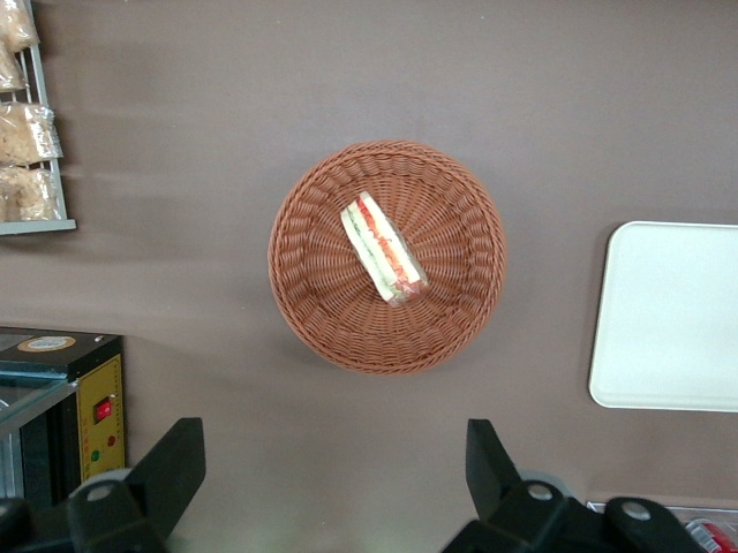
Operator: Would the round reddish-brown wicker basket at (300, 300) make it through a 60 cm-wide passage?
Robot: Yes
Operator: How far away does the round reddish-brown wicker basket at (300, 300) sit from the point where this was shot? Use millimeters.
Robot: Approximately 585 mm.
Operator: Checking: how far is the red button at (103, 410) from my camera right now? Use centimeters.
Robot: 58.3 cm.
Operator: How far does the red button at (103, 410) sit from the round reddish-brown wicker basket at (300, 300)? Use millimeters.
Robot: Around 297 mm, point to point.
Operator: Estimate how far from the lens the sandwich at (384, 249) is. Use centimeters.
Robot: Around 50.4 cm.
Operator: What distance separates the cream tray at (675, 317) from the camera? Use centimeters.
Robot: About 61.9 cm from the camera.
